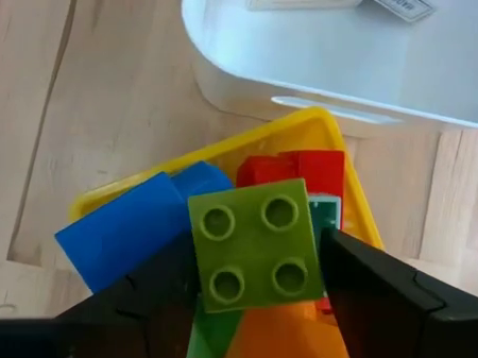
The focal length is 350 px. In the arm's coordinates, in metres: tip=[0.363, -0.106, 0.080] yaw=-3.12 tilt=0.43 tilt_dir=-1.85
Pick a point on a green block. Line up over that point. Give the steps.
Green block: at (251, 221)
Going straight down, the gripper lands at: (266, 247)
Gap right in the image ≈ -0.009 m
Gap up in the image ≈ 0.009 m
Image right, in the arm's axes = (cos(yaw), sin(yaw)) = (cos(-3.12), sin(-3.12)) = (-1.000, -0.022)
Image up, in the arm's axes = (-sin(yaw), cos(yaw)) = (0.022, -1.000)
Move = gap right × image right + gap up × image up = -0.009 × (-1.000, -0.022) + 0.009 × (0.022, -1.000) = (0.009, -0.009) m
Target = tip + move = (0.363, -0.106) + (0.009, -0.009) = (0.372, -0.115) m
Length of the move = √(0.009² + (-0.009)²) = 0.013 m
Lined up before moving (within 0.02 m)? 0.013 < 0.02, so yes
